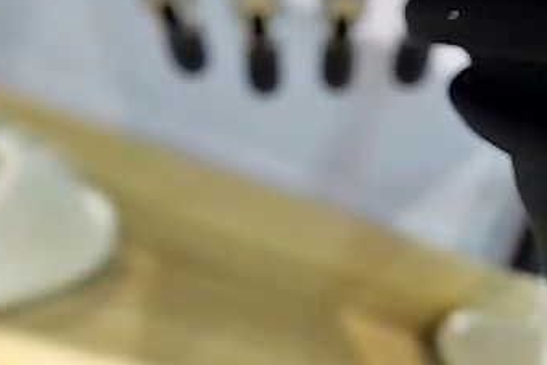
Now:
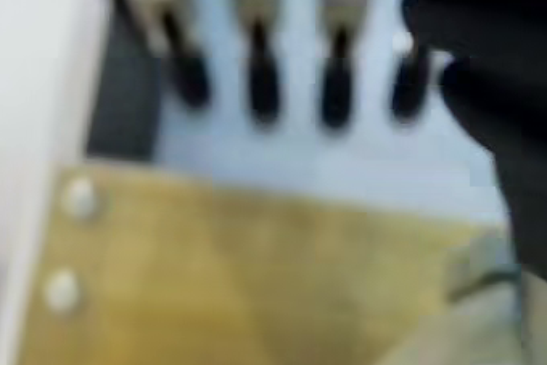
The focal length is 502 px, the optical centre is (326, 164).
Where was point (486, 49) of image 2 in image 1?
on the gripper
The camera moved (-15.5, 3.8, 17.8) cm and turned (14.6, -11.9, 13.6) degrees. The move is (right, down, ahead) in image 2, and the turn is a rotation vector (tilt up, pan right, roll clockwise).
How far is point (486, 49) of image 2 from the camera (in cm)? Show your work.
Match in image 1: it moves with the camera, so can't triangulate
Depth by eye ≈ 6.4 cm
